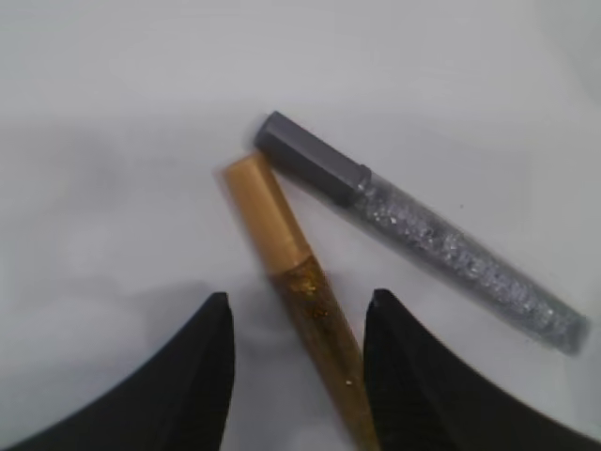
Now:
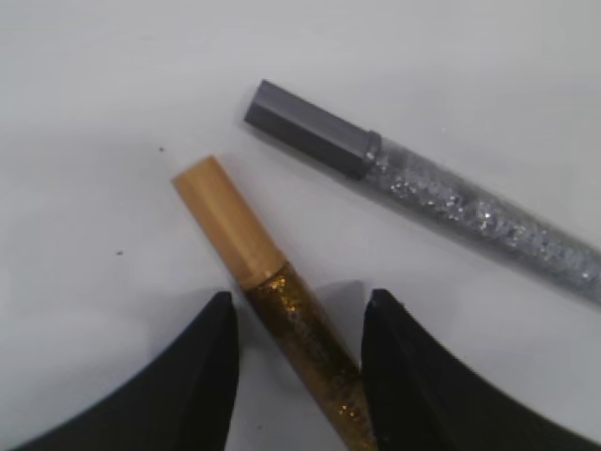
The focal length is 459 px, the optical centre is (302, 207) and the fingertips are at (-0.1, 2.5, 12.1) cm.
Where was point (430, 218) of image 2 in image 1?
[404, 247]
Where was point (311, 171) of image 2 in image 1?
[305, 195]
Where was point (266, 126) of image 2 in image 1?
[270, 151]
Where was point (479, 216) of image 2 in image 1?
[445, 248]
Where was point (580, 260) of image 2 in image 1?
[524, 293]
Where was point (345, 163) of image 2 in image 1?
[338, 191]
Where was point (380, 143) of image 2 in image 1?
[370, 177]
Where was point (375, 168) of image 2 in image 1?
[363, 198]
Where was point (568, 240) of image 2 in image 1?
[516, 274]
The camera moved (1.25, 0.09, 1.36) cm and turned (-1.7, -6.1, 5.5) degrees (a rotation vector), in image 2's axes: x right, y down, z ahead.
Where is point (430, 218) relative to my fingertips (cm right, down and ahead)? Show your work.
In image 1: (404, 247)
Lens distortion: small
With the camera's turn undone = (404, 247) rotated by (1.7, 6.1, -5.5) degrees = (459, 222)
Disparity in x = 459 − 430 = 29 px
Pixels from centre = 459 − 302 = 157 px
Depth = (focal length × move right − pixels from centre × move ahead) / disparity = (459 × 1.25 − 157 × 1.36) / 29 = (573.75 − 213.52) / 29 = 360.23 / 29 = 12.4 cm
Right of the camera = (x − centre x) × depth / focal length = (430 − 302) × 12.4 / 459 = 3.5 cm
Down from the camera = (y − centre y) × depth / focal length = (218 − 207) × 12.4 / 459 = 0.3 cm
Offset = (right, down, depth) − fingertips = (3.5, 0.3, 12.4) − (-0.1, 2.5, 12.1) = (3.6, -2.2, 0.3) cm
If I closed now, would that point be between the fingertips? no
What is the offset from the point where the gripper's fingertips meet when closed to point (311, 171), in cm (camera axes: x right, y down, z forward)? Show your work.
In image 1: (305, 195)
Lens distortion: small
With the camera's turn undone = (305, 195) rotated by (1.7, 6.1, -5.5) degrees = (352, 179)
Disparity in x = 352 − 311 = 41 px
Pixels from centre = 352 − 302 = 50 px
Depth = (focal length × move right − pixels from centre × move ahead) / disparity = (459 × 1.25 − 50 × 1.36) / 41 = (573.75 − 68) / 41 = 505.75 / 41 = 12.3 cm
Right of the camera = (x − centre x) × depth / focal length = (311 − 302) × 12.3 / 459 = 0.2 cm
Down from the camera = (y − centre y) × depth / focal length = (171 − 207) × 12.3 / 459 = -1.0 cm
Offset = (right, down, depth) − fingertips = (0.2, -1.0, 12.3) − (-0.1, 2.5, 12.1) = (0.3, -3.5, 0.2) cm
If I closed now, would that point be between the fingertips? no
